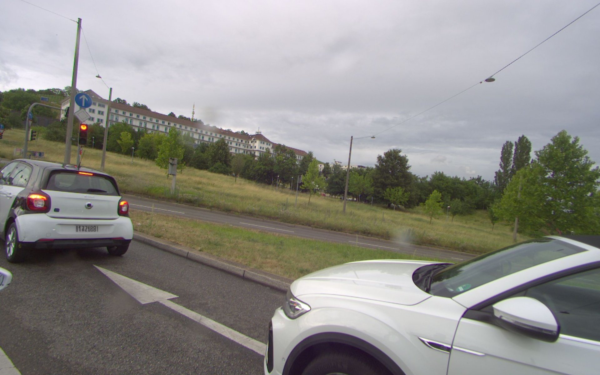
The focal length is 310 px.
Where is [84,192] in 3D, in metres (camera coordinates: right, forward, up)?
(-3.50, 4.98, 0.06)

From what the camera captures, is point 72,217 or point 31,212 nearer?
point 31,212

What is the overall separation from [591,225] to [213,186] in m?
44.7

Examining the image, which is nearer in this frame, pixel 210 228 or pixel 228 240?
pixel 228 240

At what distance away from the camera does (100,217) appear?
5147mm

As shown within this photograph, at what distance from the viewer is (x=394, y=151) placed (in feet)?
251

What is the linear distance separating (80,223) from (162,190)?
17704 millimetres

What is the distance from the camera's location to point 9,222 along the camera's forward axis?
189 inches

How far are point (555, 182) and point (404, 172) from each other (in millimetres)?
50591

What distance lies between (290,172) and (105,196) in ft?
245

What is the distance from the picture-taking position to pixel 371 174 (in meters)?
78.7

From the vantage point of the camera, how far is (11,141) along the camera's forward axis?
56.4m

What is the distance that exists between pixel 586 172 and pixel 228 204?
90.2ft

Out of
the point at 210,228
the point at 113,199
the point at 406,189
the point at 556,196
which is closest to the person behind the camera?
the point at 113,199

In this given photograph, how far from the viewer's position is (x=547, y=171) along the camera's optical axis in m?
27.5

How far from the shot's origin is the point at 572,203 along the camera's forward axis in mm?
27286

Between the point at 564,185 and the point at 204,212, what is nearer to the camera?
the point at 204,212

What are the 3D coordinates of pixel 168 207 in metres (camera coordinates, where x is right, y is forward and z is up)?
(-8.03, 18.66, -0.67)

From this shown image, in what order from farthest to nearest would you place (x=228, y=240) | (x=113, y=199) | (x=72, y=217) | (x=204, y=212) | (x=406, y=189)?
(x=406, y=189) > (x=204, y=212) > (x=228, y=240) > (x=113, y=199) > (x=72, y=217)

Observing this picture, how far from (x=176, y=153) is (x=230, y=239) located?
127ft

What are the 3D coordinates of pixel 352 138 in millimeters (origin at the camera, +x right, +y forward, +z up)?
(7159, 42873, 7640)

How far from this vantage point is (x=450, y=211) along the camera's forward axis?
233ft

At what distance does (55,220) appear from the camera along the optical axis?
4.62 metres
